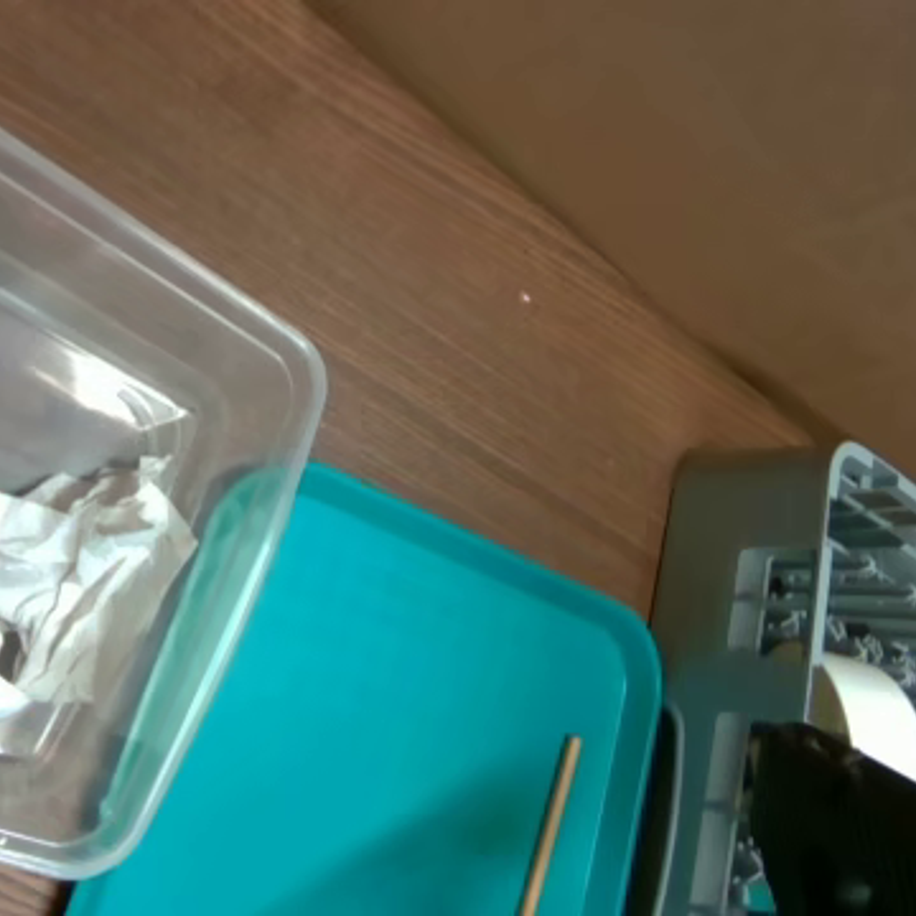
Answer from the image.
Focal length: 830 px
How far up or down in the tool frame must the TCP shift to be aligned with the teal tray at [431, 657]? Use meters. down by 0.207 m
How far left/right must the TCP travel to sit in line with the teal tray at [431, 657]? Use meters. right by 0.035 m
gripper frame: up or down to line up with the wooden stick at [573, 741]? down
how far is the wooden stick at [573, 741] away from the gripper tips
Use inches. 16.3 in
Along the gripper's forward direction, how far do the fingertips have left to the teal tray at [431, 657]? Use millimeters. 268 mm
